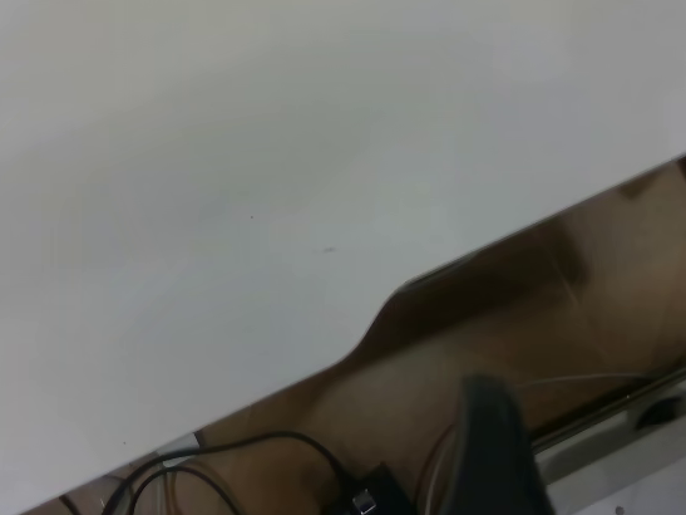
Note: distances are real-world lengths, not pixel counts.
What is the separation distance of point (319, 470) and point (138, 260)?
90.3 cm

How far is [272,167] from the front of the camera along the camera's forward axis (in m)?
0.459

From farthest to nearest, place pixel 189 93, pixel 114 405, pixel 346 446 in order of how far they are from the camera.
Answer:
pixel 346 446 > pixel 189 93 > pixel 114 405

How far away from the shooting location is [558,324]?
132.9 cm

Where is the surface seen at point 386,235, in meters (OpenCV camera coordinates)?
(0.026, -0.013, 0.452)

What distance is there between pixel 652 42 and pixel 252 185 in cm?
26.0

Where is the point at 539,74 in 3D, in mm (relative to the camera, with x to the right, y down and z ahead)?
(120, -112, 468)

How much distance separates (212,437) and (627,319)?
2.421 ft

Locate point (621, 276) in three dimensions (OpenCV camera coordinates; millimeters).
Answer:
(489, 34, 1346)

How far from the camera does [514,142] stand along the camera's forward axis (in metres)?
0.461

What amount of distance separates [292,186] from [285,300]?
68mm

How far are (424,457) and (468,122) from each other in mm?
922

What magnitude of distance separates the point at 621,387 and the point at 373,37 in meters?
1.023

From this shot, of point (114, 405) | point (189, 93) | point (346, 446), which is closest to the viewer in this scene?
point (114, 405)

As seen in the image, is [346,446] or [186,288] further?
[346,446]

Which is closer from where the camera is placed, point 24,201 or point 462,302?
point 24,201

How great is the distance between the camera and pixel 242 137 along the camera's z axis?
46.2cm

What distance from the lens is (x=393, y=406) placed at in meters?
1.297

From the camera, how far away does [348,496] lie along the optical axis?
4.110 feet

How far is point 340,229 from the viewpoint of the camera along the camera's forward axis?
45.3 cm

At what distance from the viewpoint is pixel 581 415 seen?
109mm

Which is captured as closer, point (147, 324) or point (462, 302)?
point (147, 324)

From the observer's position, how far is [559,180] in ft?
1.502
